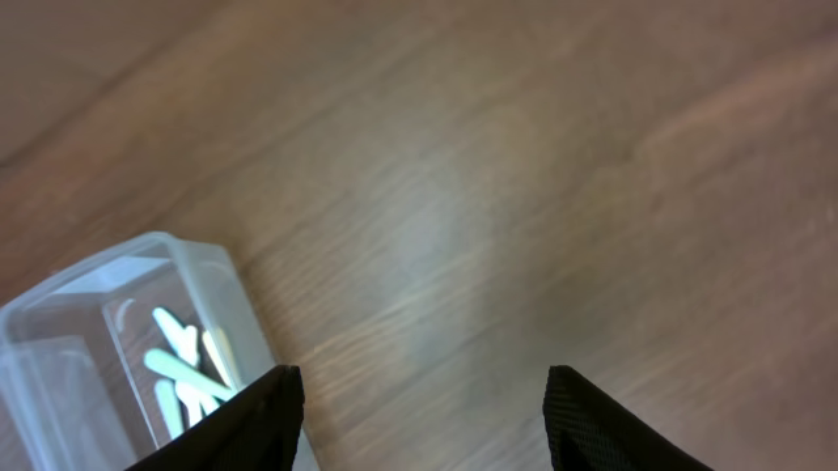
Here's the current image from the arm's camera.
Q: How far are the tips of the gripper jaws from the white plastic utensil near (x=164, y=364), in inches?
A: Close to 17.6 in.
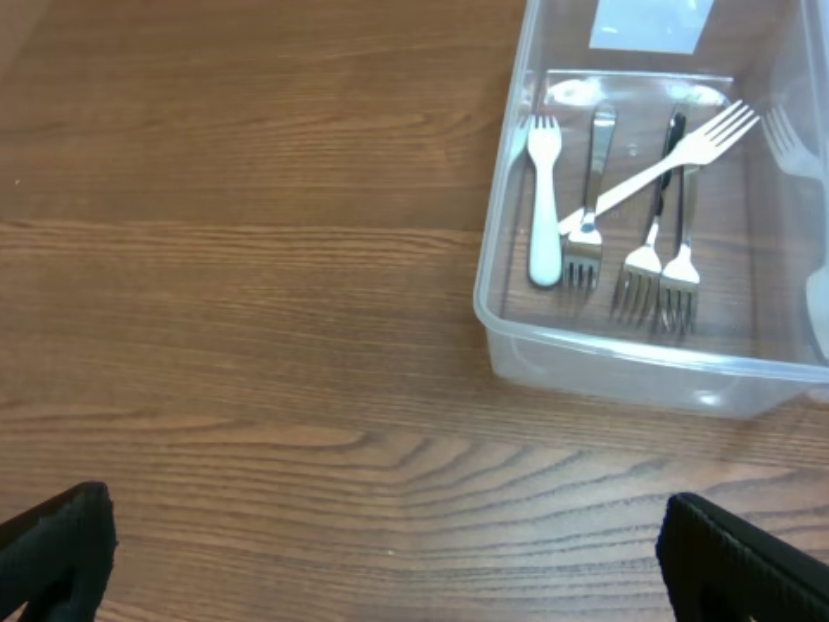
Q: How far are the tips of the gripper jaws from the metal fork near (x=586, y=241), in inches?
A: Close to 13.7 in.
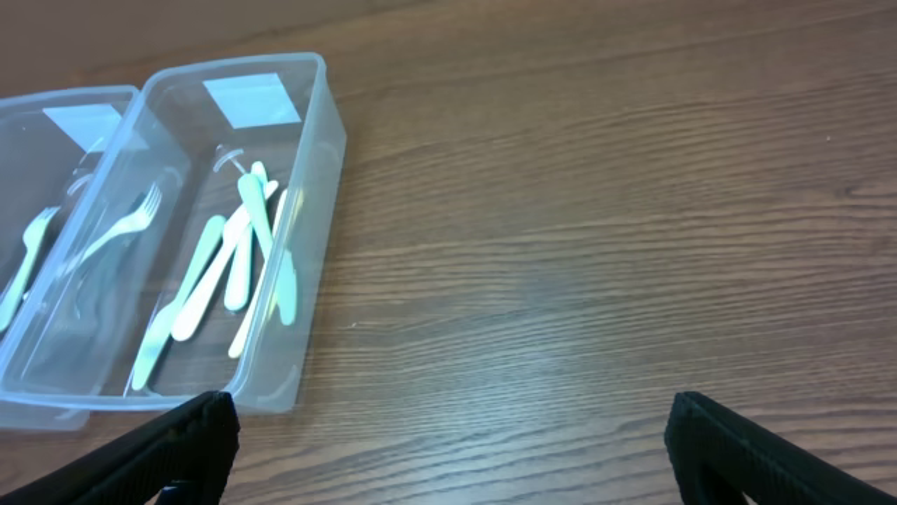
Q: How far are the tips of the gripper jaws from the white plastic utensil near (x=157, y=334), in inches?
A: Close to 16.0 in.
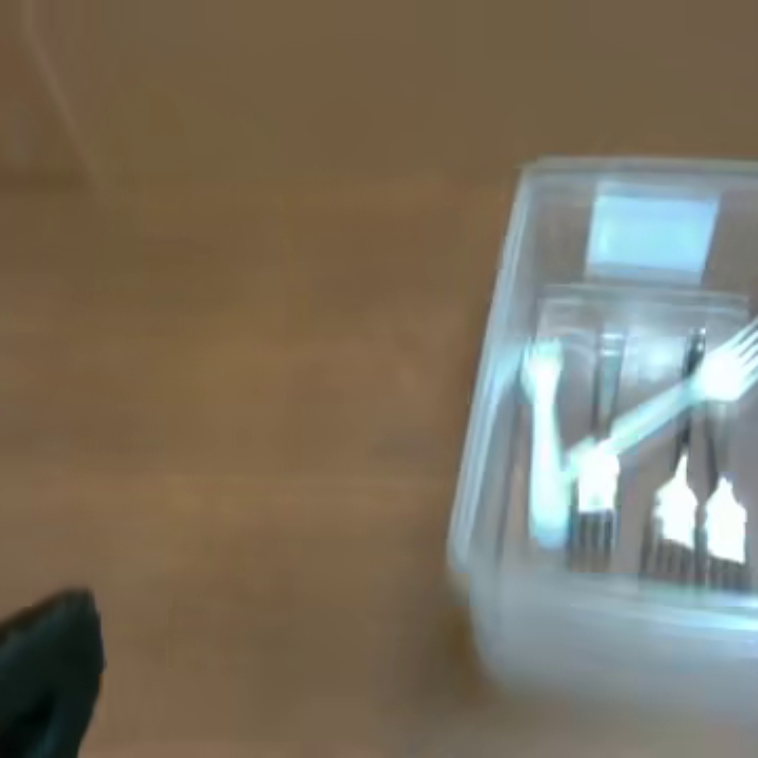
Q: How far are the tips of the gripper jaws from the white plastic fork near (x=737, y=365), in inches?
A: Close to 16.0 in.
